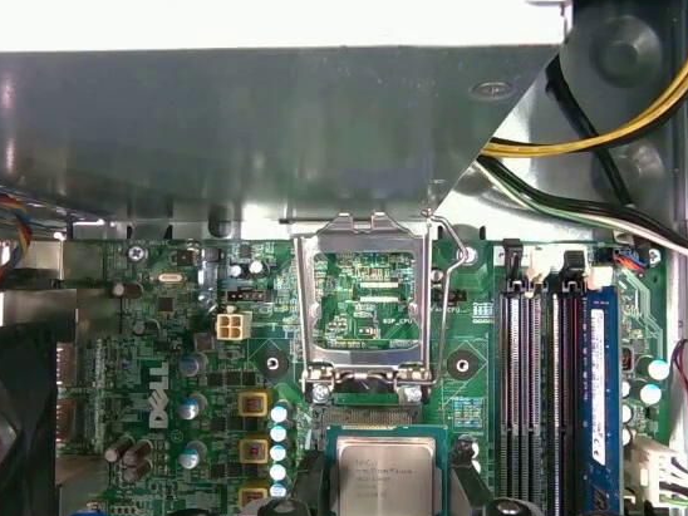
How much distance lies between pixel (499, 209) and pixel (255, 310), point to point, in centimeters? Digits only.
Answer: 10.8
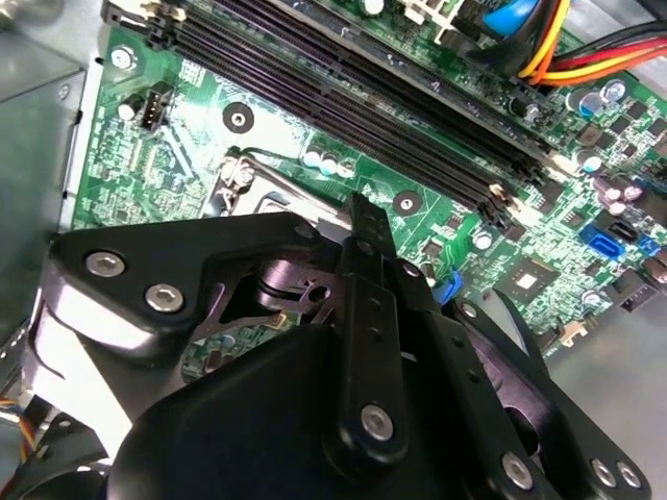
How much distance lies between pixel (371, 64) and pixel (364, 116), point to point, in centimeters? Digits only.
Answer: 1.8
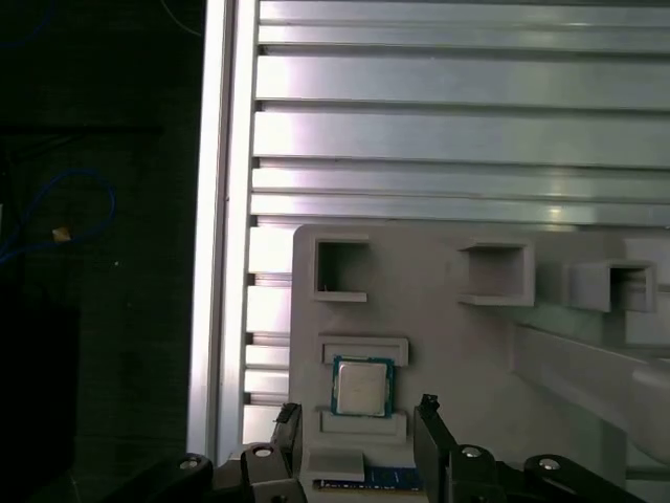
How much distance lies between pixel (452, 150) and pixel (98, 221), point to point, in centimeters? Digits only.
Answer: 115.9
